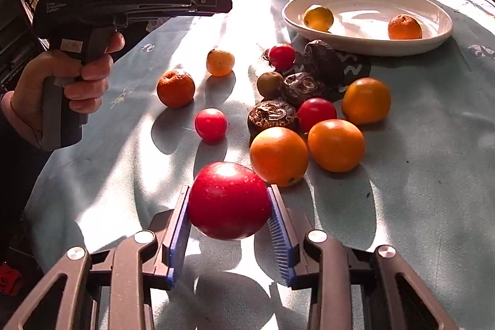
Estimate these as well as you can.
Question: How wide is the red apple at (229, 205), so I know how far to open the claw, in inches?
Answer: 1.5 inches.

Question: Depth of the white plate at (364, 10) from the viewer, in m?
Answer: 0.315 meters.

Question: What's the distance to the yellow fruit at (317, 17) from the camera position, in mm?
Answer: 268 millimeters.

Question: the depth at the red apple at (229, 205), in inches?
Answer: 3.9 inches.

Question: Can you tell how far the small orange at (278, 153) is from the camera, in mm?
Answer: 143 millimeters.

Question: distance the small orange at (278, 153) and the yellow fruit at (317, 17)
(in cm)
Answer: 22.0 centimeters.

